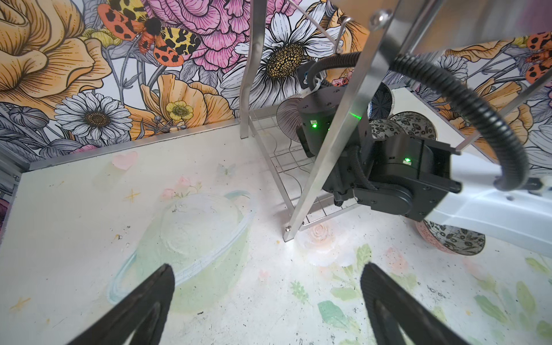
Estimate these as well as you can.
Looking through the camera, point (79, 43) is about 323 mm away.
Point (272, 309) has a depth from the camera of 315 mm.
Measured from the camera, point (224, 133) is 510 mm away.
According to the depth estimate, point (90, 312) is 291 mm from the camera.
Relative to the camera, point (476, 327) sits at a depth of 327 mm.
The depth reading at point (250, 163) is 468 mm.
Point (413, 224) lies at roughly 418 mm from the camera.
